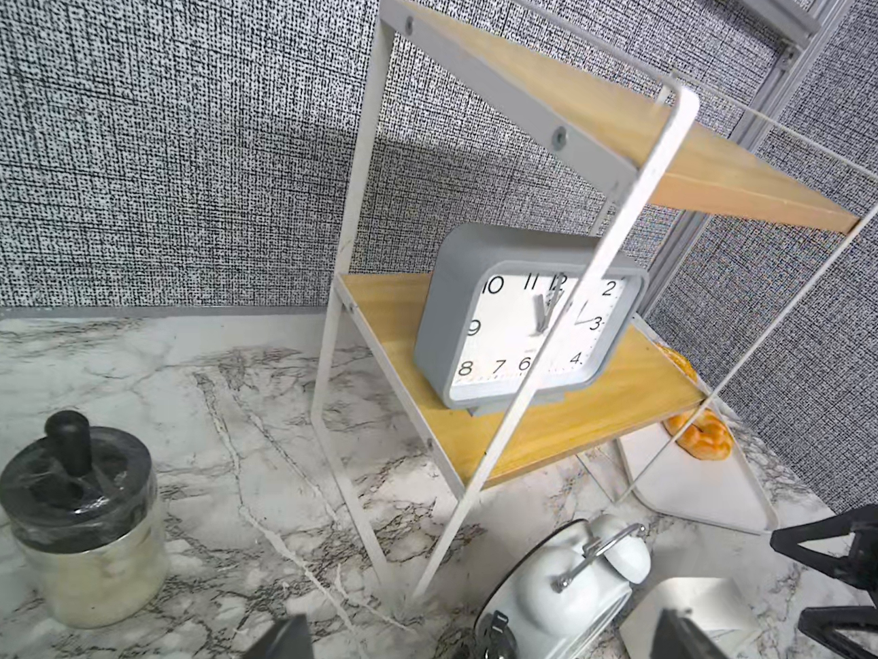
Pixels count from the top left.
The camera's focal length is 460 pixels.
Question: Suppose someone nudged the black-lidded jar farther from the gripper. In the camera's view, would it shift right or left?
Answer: left

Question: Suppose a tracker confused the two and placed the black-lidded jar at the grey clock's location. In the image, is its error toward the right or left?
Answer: right

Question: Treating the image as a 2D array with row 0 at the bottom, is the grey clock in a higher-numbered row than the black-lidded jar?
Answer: yes

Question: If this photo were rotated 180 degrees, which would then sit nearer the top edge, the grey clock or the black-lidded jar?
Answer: the black-lidded jar

